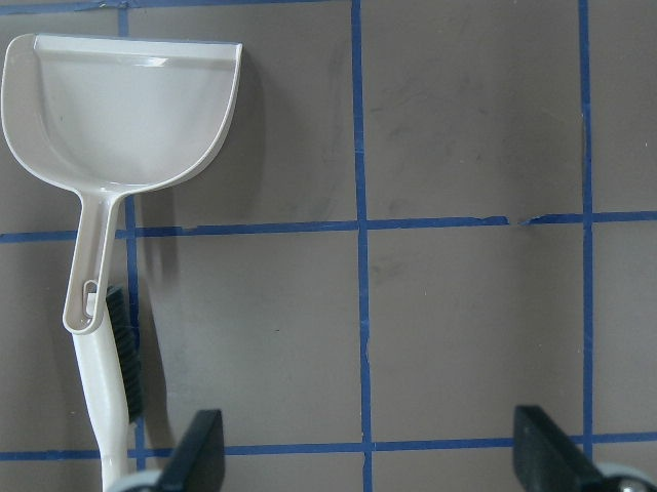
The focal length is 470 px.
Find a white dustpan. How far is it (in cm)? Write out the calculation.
Pixel: (110, 118)
Edges: (89, 416), (123, 39)
Size in the image = sqrt((123 - 89)**2 + (416 - 39)**2) = 379 px
True size ~ 37.9 cm
Depth = focal length * true size / size in the image = 470 * 37.9 / 379 = 47.0 cm
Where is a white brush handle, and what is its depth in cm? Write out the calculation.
Pixel: (97, 354)
Edges: (86, 400), (124, 392)
Size in the image = sqrt((124 - 86)**2 + (400 - 392)**2) = 39 px
True size ~ 3.6 cm
Depth = focal length * true size / size in the image = 470 * 3.6 / 39 = 43.4 cm
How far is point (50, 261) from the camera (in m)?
0.50
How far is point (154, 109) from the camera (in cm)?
49.3
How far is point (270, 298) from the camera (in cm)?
50.3
